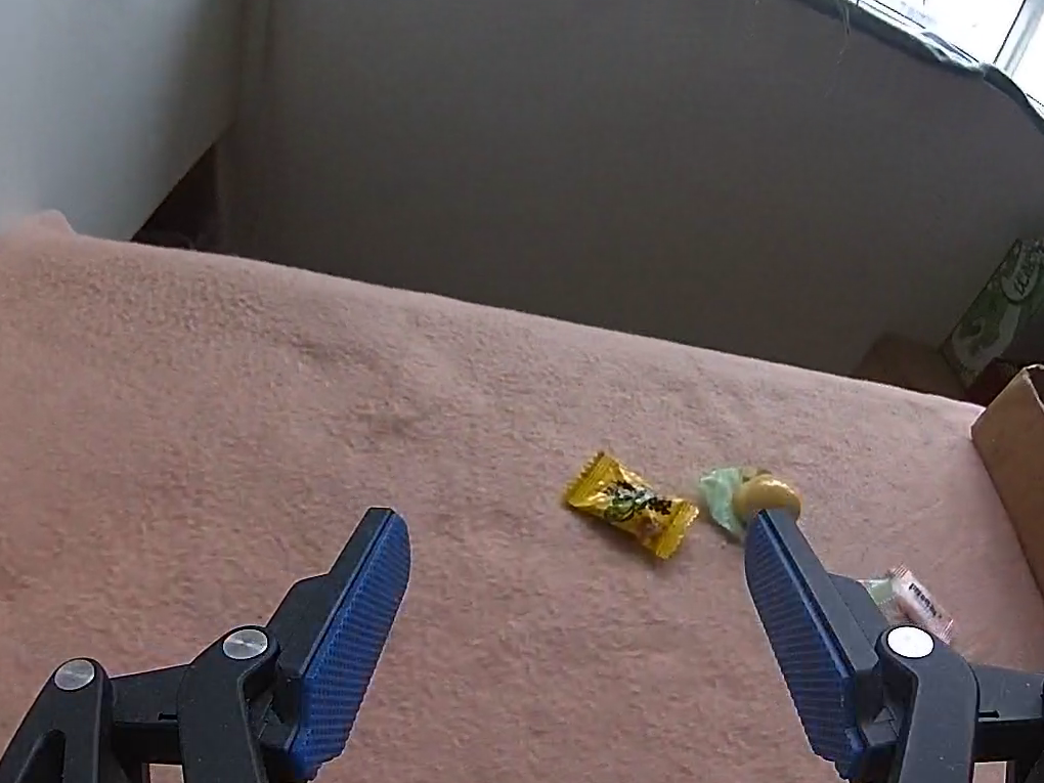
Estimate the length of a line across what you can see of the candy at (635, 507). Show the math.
True size ~ 4.8 cm
Edge pixels: (580, 474), (682, 536)
Size in pixels = sqrt((682 - 580)**2 + (536 - 474)**2) = 119 px
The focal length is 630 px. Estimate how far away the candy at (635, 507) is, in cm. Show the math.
Distance from the camera = focal length * true size / size in pixels = 630 * 4.8 / 119 = 25.4 cm
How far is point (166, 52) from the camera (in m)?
0.415
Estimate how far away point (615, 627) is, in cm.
20.8
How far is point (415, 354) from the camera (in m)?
0.272
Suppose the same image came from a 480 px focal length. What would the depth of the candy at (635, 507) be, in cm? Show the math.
Distance from the camera = focal length * true size / size in pixels = 480 * 4.8 / 119 = 19.4 cm
